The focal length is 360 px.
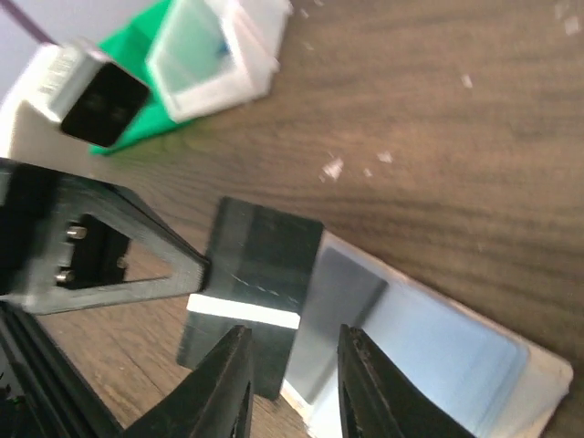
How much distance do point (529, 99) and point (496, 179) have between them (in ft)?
0.19

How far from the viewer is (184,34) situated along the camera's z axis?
0.41m

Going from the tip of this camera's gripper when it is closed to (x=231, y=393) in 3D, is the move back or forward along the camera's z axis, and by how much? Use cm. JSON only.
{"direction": "back", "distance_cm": 2.0}

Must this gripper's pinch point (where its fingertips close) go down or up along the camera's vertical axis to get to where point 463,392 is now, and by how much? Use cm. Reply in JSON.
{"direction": "down", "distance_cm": 4.7}

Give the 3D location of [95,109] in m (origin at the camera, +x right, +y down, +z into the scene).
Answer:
(-0.097, -0.055, 0.176)

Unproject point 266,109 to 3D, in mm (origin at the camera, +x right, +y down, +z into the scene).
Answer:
(-24, -112, 364)

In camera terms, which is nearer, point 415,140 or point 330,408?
point 330,408

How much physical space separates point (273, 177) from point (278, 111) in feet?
0.26

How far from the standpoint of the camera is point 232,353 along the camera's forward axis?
76mm

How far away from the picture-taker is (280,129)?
340 mm

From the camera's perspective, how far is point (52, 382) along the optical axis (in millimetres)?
378

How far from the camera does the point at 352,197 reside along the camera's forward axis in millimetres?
260

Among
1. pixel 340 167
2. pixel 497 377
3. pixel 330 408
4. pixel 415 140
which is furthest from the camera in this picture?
pixel 340 167

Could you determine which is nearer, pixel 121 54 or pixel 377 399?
pixel 377 399

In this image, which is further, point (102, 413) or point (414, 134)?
point (102, 413)

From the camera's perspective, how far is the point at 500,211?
0.652 ft

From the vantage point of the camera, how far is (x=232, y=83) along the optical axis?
347mm

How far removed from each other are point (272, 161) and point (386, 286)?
16.6cm

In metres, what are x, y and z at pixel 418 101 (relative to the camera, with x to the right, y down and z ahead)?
(0.095, -0.087, 0.262)

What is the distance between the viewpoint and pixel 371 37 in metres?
0.32

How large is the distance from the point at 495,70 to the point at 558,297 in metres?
0.15

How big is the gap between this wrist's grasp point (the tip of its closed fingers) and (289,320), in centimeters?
6.8

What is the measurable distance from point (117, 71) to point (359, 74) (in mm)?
207

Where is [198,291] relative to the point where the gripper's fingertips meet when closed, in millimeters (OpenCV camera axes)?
(-45, 0, 72)

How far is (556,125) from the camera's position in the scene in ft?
0.66

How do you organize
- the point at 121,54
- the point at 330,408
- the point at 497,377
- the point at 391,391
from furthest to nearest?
the point at 121,54 → the point at 330,408 → the point at 497,377 → the point at 391,391

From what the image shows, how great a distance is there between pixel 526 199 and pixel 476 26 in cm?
14.7
